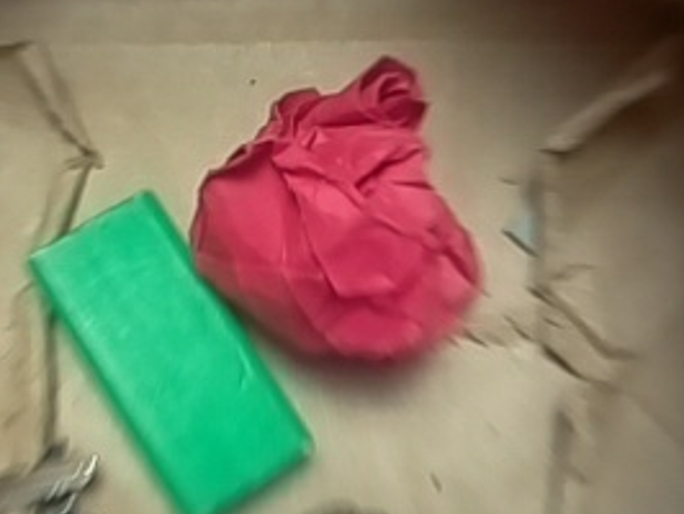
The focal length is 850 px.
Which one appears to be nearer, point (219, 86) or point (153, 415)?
point (153, 415)

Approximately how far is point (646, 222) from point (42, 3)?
140 mm

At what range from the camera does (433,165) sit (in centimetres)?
18.6

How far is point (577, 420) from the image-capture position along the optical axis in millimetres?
172

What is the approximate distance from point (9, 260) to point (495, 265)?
10.2 cm

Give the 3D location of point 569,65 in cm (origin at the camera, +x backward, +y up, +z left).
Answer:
(-19.2, 4.1, -4.9)

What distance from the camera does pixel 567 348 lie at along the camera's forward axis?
0.175 metres

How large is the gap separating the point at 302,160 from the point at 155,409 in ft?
0.177

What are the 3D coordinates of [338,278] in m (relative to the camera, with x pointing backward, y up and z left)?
(-0.141, -0.003, 0.000)

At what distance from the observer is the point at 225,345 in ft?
0.528

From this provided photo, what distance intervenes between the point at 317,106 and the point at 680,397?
93mm

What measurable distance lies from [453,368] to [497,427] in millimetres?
15

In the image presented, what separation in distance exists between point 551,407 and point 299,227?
0.067 m

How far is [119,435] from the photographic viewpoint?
0.540ft

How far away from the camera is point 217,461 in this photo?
15.5cm

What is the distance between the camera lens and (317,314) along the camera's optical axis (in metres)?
0.146

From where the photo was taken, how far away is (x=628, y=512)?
167 millimetres

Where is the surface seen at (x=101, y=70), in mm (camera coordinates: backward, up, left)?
(-189, 42, 53)

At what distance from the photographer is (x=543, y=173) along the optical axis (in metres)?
0.186
